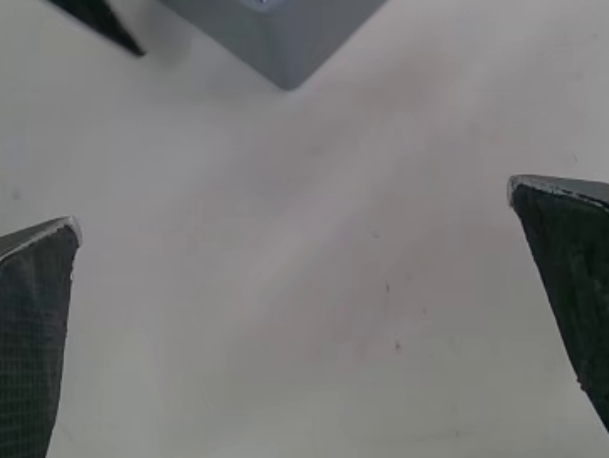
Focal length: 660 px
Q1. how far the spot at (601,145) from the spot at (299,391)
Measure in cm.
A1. Around 10.3 centimetres

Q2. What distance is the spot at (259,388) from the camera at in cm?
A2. Around 16.8 centimetres

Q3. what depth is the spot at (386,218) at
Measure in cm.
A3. Around 17.9 centimetres

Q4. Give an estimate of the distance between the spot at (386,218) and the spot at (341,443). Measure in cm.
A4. Around 5.8 centimetres

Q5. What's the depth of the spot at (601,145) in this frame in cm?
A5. Around 17.9 centimetres

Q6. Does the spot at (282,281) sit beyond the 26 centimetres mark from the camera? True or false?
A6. False

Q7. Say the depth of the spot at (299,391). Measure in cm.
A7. Around 16.7 centimetres

